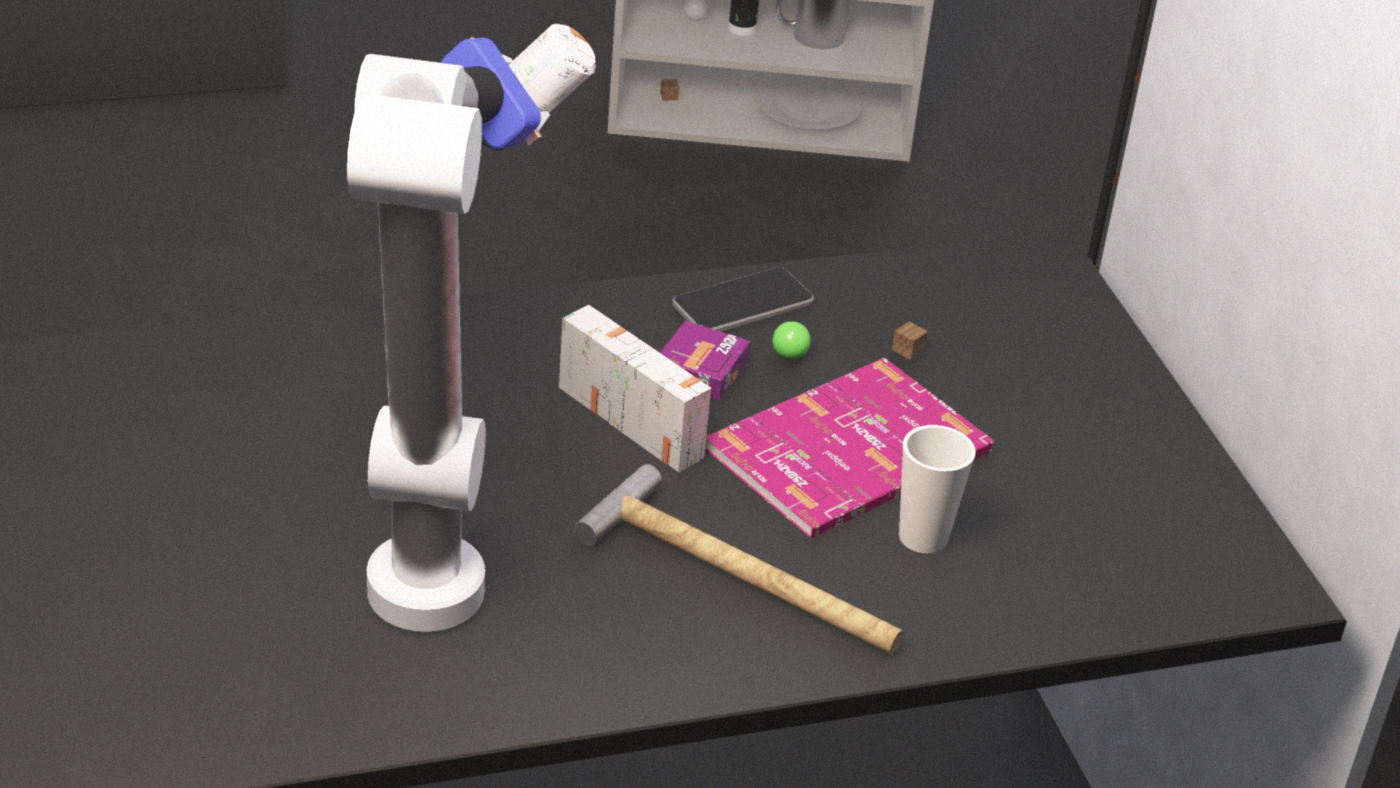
Of the two, the book located at [836, 445] and pixel [576, 23], the one nearest the camera is the book located at [836, 445].
From the lens, the box located at [708, 355] is about 2.53 meters away.
The camera sees pixel [875, 377] at a depth of 2.54 meters.
In this image, the depth of the phone located at [743, 300] is roughly 2.64 meters.
Pixel [581, 49] appears at a camera distance of 2.46 meters.
Behind pixel [279, 598], at a greater camera distance, sits pixel [1174, 2], by 0.40 meters.
The straight-line distance between the box located at [708, 355] and the book located at [836, 445] is 0.18 meters.
